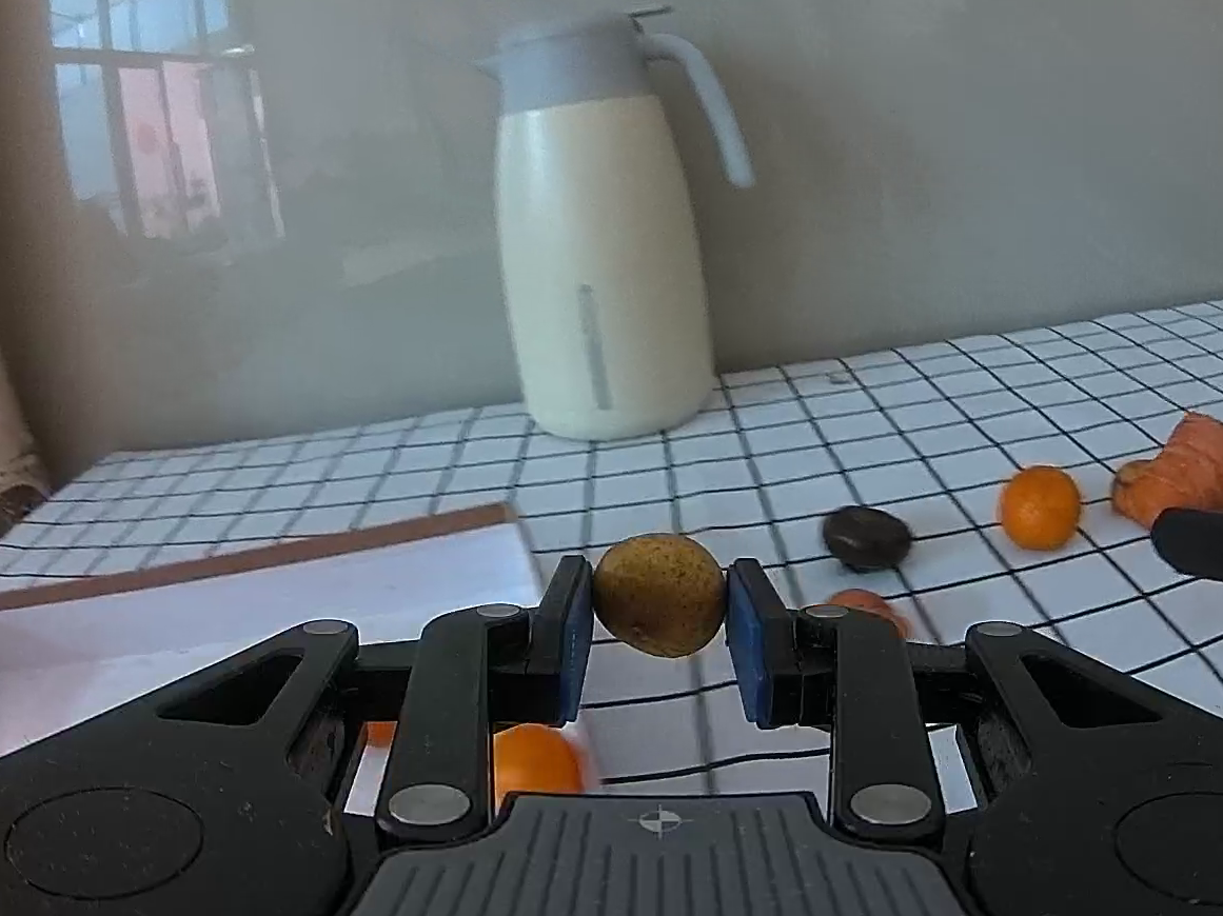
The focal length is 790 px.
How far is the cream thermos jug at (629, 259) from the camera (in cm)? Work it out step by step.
Actual size ≈ 26.5 cm
Opposite edges: (607, 14), (646, 432)
Apparent size = √((646 − 607)² + (432 − 14)²) = 420 px
Distance from the camera = focal length × actual size / apparent size = 790 × 26.5 / 420 = 49.8 cm
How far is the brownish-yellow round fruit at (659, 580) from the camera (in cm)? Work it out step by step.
Actual size ≈ 2.3 cm
Opposite edges: (659, 534), (659, 656)
Apparent size = 656 − 534 = 122 px
Distance from the camera = focal length × actual size / apparent size = 790 × 2.3 / 122 = 14.9 cm
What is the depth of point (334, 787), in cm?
7.5
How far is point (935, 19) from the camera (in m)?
0.545
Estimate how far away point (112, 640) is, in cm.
30.1
